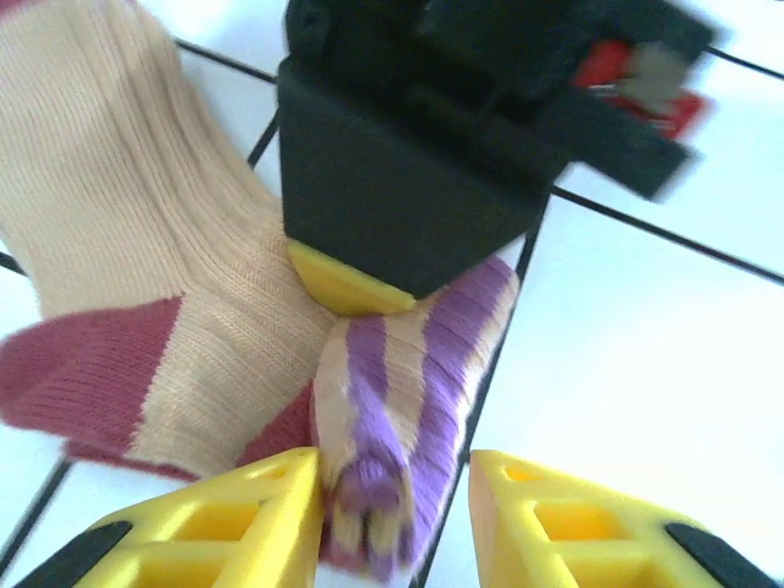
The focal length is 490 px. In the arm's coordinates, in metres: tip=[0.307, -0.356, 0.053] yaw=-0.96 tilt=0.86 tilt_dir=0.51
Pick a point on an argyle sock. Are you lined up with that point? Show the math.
Argyle sock: at (169, 358)
Spot straight below the gripper: (377, 480)
Error right in the picture ≈ -0.056 m
Error up in the picture ≈ 0.028 m
Picture right, in the arm's axes = (cos(yaw), sin(yaw)) = (cos(-0.96), sin(-0.96)) = (0.574, -0.819)
Picture up, in the arm's axes = (-sin(yaw), cos(yaw)) = (0.819, 0.574)
Move = error right × picture right + error up × picture up = -0.056 × (0.574, -0.819) + 0.028 × (0.819, 0.574) = (-0.009, 0.062) m
Target = tip + move = (0.307, -0.356) + (-0.009, 0.062) = (0.298, -0.294) m
Distance to move = √((-0.009)² + 0.062²) = 0.063 m
Lined up (within 0.02 m)? 0.063 ≥ 0.02, so no
